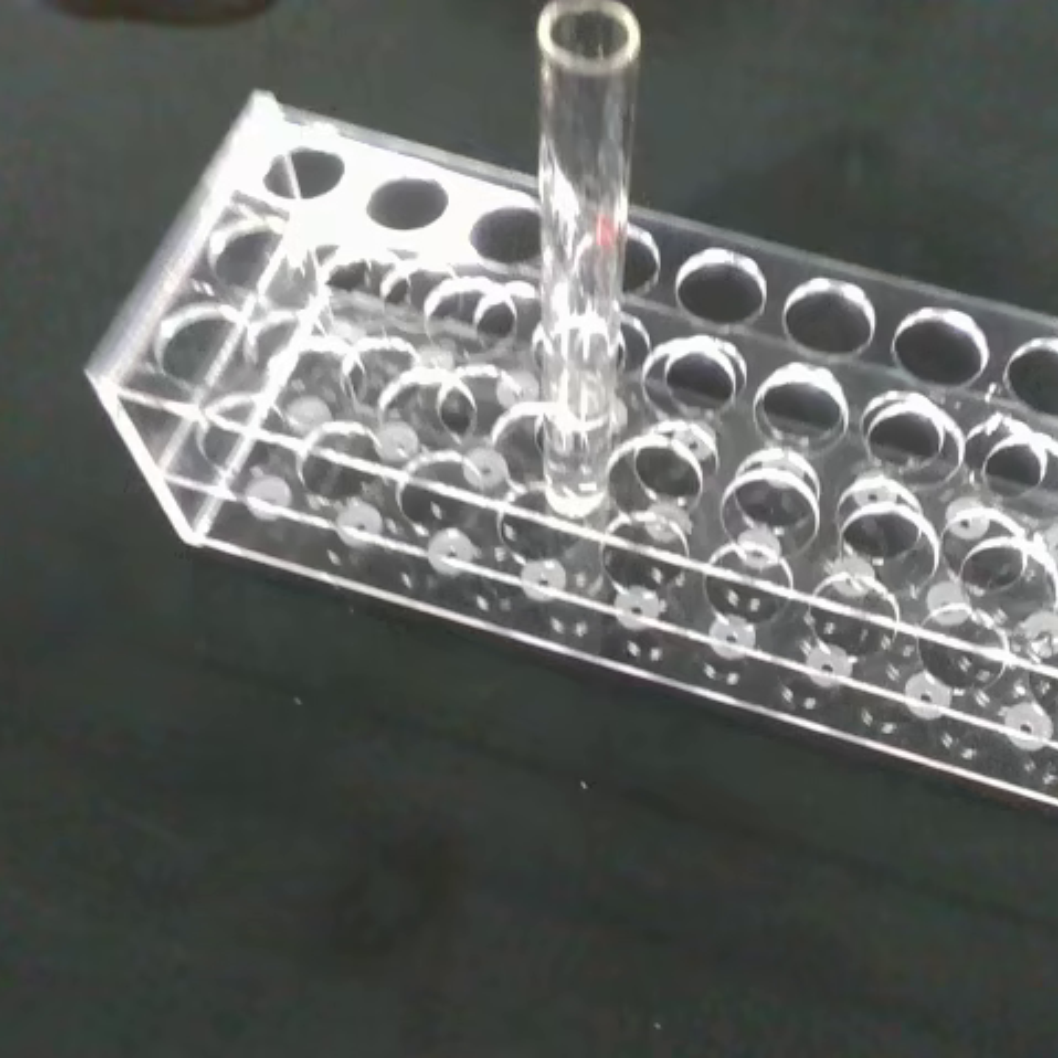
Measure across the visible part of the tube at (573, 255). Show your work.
True size ≈ 1.5 cm
Edges: (542, 255), (623, 255)
Size in the image = 623 - 542 = 81 px
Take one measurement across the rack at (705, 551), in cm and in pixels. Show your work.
True size ≈ 10.5 cm
Edges: (670, 685), (799, 253)
Size in the image = sqrt((799 - 670)^2 + (685 - 253)^2) = 451 px
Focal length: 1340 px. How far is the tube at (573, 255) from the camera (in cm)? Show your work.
Depth = focal length * true size / size in the image = 1340 * 1.5 / 81 = 24.8 cm
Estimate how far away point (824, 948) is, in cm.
29.6
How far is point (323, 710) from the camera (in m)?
0.315
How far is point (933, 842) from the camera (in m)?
0.307
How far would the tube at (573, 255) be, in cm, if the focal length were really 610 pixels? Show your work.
Depth = focal length * true size / size in the image = 610 * 1.5 / 81 = 11.3 cm
